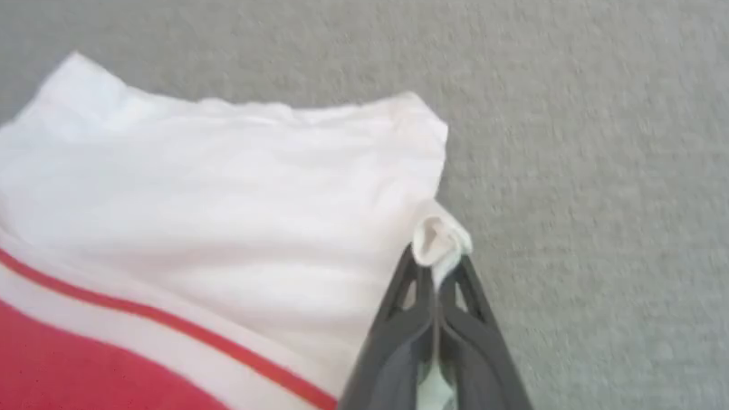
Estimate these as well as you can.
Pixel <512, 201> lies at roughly 14.4 centimeters from the camera.
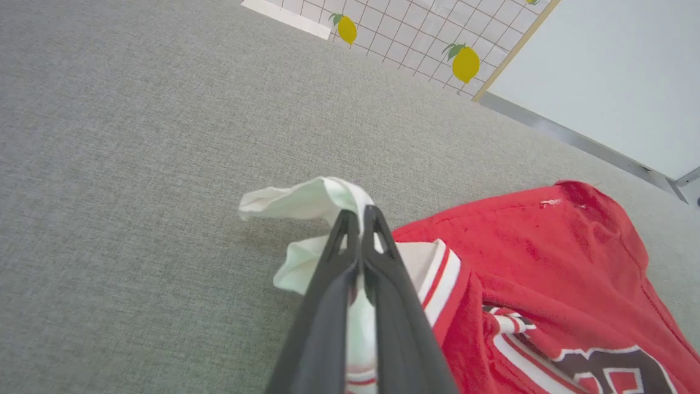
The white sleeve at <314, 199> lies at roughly 12.4 centimeters from the camera.
